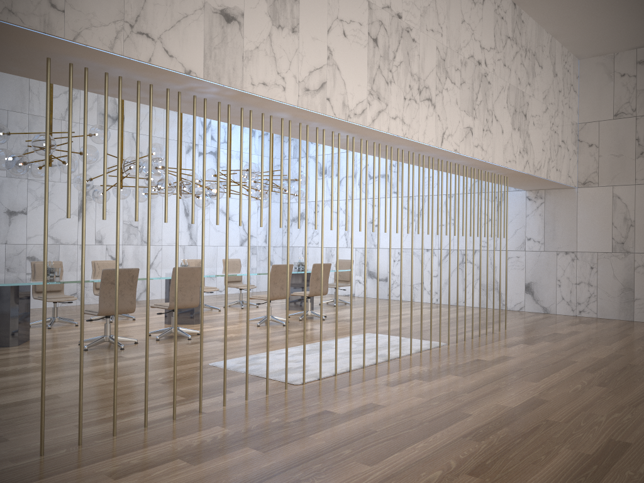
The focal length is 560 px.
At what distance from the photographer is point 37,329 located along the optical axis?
8326mm

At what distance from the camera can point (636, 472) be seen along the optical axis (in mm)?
3297

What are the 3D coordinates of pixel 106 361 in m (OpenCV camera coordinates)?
(-2.37, 1.32, 6.13)

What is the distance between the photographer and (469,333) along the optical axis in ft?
28.0

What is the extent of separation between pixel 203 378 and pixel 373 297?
8.87 metres

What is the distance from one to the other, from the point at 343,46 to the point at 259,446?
142 inches

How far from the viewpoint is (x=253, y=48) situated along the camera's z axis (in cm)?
438

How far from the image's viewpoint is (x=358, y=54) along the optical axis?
5412mm

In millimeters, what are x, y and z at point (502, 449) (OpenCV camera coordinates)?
(1182, 1359, 3646)

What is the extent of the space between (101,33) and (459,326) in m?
7.40

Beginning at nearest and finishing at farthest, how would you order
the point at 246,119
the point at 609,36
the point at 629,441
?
the point at 629,441 < the point at 246,119 < the point at 609,36

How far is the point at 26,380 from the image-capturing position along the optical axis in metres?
5.25

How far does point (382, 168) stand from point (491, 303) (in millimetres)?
4247

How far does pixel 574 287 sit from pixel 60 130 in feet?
34.9

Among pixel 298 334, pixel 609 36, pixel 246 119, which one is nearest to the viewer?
pixel 246 119

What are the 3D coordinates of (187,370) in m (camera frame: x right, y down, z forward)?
(-1.39, 1.33, 5.76)

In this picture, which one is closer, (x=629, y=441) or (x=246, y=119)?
(x=629, y=441)

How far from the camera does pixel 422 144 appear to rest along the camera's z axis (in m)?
6.50

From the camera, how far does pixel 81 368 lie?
142 inches

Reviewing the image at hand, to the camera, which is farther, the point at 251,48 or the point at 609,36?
the point at 609,36

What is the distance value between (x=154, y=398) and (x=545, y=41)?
8444 millimetres

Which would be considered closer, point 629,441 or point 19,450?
point 19,450

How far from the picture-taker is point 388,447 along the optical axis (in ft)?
12.0
